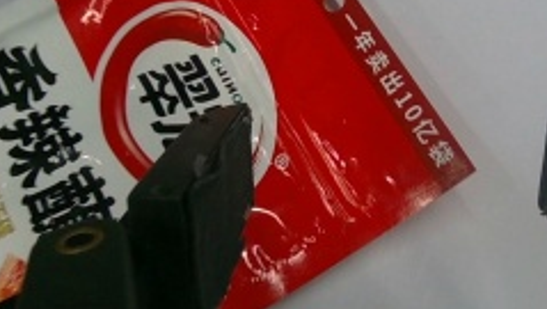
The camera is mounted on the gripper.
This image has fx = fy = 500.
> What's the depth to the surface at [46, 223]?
187 mm
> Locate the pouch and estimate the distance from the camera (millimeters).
[101, 67], 201 mm
